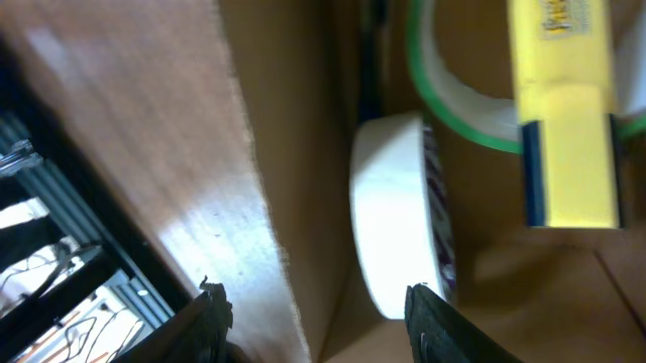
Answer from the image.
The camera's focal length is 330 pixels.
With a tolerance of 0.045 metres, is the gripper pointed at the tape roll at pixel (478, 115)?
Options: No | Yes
No
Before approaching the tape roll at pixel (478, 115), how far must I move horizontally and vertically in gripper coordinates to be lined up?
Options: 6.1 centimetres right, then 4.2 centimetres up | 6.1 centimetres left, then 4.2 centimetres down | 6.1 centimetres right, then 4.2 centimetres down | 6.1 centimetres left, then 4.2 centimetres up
6.1 centimetres right, then 4.2 centimetres up
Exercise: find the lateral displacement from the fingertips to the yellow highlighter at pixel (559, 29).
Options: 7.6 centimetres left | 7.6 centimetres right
7.6 centimetres right
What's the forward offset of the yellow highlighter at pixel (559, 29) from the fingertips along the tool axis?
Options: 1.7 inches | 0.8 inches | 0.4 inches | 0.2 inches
1.7 inches
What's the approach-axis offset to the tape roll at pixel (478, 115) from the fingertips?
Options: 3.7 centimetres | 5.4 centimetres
5.4 centimetres
